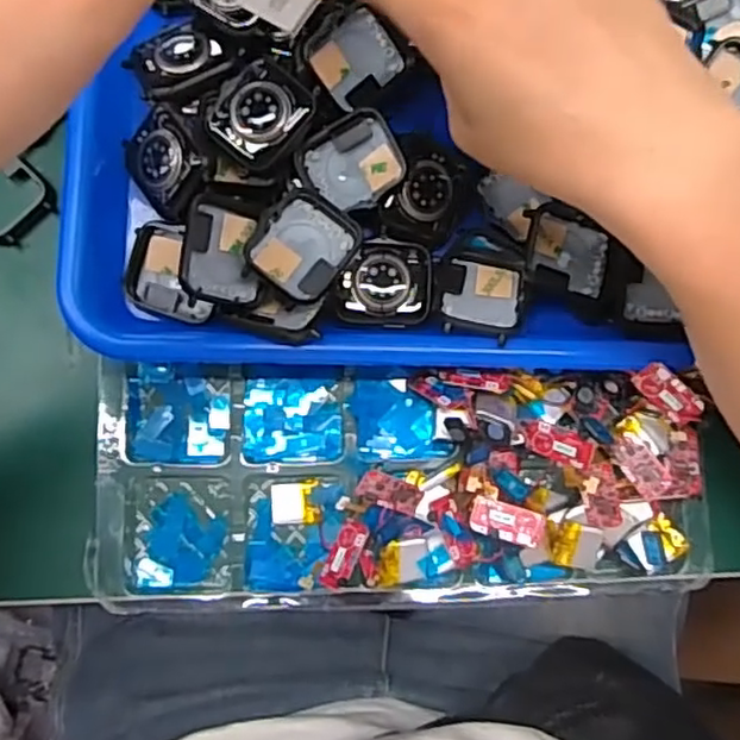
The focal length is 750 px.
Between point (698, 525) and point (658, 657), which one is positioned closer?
point (698, 525)

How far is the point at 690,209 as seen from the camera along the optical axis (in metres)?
0.220

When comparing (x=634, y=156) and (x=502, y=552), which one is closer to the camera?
(x=634, y=156)

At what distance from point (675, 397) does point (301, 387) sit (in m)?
0.157

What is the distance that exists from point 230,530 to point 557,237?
187 mm

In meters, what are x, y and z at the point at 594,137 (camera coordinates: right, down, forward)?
(0.066, -0.068, 0.221)

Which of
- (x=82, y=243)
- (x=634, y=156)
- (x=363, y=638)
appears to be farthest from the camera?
(x=363, y=638)

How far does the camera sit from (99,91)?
12.14 inches

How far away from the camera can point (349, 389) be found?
33.1 cm

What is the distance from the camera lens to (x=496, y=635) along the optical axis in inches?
20.71

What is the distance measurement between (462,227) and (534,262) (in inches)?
1.41

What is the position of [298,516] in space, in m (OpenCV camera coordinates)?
(-0.031, 0.063, 0.323)

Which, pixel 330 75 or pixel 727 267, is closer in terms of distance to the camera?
pixel 727 267

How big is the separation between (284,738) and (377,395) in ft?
0.760

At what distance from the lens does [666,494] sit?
30.9 centimetres

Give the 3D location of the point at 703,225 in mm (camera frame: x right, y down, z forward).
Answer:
(98, -43, 221)

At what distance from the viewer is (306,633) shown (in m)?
0.507

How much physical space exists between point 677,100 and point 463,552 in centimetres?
18.6

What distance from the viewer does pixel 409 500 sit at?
1.041 ft

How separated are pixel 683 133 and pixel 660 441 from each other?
0.482ft

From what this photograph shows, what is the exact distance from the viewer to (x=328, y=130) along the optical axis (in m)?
0.310

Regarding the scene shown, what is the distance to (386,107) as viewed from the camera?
0.319m

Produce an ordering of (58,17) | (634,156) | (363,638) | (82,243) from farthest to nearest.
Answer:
(363,638)
(82,243)
(634,156)
(58,17)
